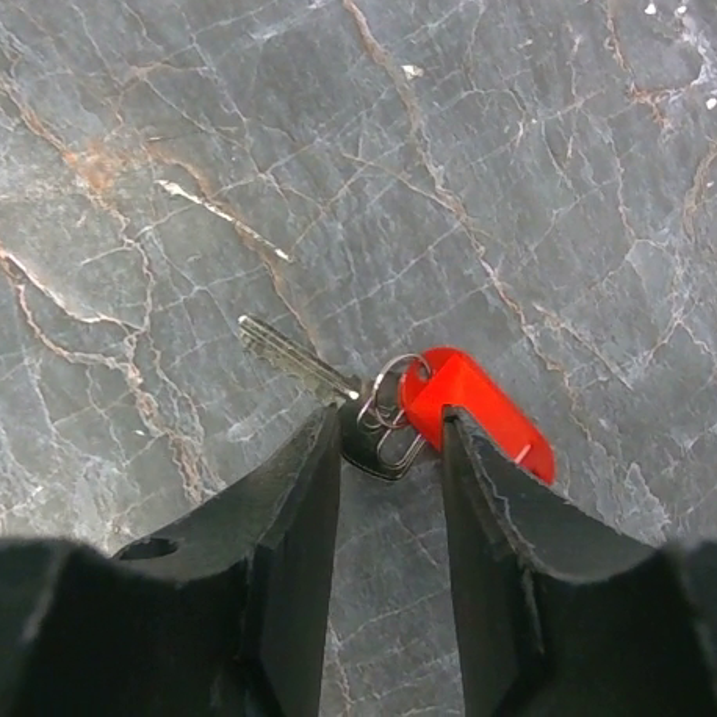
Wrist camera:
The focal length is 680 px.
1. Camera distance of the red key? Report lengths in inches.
6.3
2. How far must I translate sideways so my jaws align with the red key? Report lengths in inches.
right 0.6
